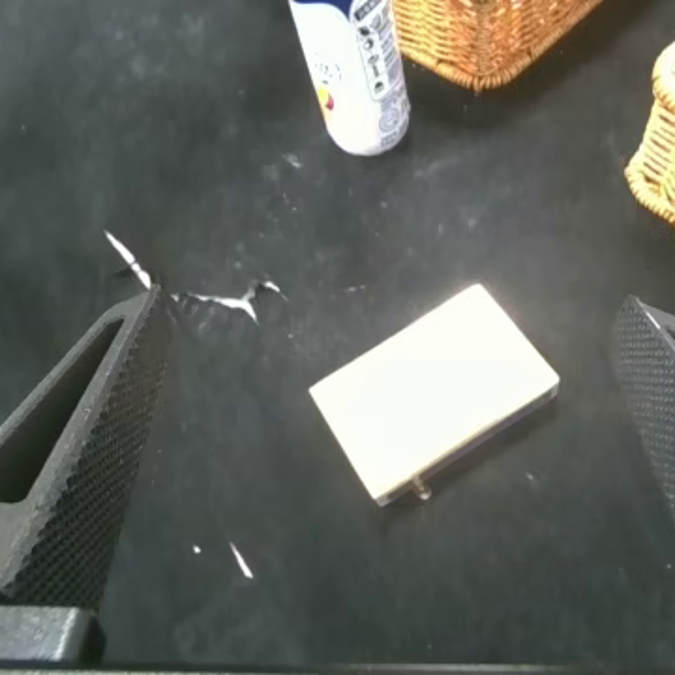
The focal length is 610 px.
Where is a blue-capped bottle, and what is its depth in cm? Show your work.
Position in the image: (362, 75)
Opposite edges: (314, 81), (401, 65)
Apparent span = √((401 − 314)² + (81 − 65)²) = 88 px
Actual span ≈ 4.7 cm
Depth = focal length × actual span ÷ apparent span = 610 × 4.7 ÷ 88 = 32.6 cm
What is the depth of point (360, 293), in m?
0.33
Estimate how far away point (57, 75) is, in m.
0.47
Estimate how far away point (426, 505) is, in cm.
27.1
